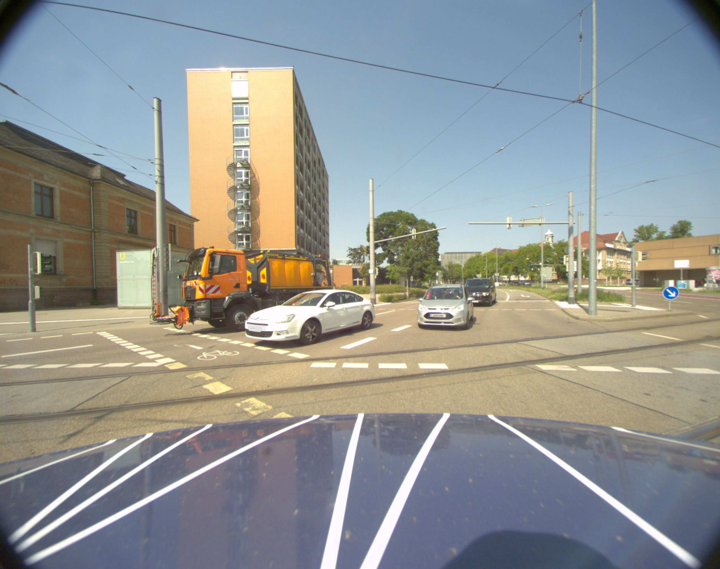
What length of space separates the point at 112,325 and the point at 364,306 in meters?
12.5

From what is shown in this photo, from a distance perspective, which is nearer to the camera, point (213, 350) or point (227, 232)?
point (213, 350)

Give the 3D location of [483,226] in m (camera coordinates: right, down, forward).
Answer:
(8.86, -4.41, 18.38)

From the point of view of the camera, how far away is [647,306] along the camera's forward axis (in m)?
17.2

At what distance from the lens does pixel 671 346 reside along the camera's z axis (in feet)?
21.3

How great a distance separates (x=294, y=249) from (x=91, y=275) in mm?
24726

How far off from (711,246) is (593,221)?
48.1 metres

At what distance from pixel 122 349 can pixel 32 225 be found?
20402 millimetres

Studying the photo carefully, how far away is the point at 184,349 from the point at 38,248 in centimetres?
2208

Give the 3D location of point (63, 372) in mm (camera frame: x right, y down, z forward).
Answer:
(-6240, 1778, 5296)

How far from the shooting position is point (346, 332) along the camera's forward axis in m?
7.91

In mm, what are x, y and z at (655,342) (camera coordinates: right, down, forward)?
(8079, 1524, 6942)

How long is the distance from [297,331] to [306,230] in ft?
153

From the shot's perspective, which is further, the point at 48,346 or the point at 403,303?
the point at 403,303

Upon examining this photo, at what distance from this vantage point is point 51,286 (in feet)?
62.6

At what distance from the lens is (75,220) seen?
20.7 m

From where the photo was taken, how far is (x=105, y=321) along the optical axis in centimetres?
1321

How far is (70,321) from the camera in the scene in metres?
13.0

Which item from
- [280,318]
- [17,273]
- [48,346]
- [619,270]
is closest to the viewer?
[280,318]

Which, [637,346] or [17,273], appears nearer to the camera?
[637,346]

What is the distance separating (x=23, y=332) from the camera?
10.7 metres

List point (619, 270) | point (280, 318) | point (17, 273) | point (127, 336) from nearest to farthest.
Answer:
1. point (280, 318)
2. point (127, 336)
3. point (17, 273)
4. point (619, 270)

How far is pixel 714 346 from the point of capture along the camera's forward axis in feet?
21.4
